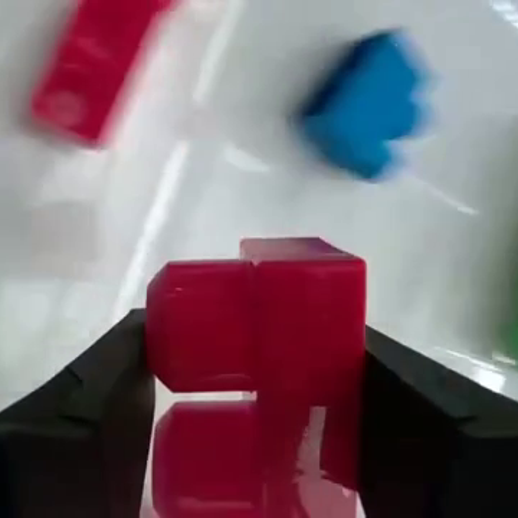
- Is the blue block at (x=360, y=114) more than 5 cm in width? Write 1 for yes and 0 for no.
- 1
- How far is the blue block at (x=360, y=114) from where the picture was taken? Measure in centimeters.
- Close to 24.2 cm.
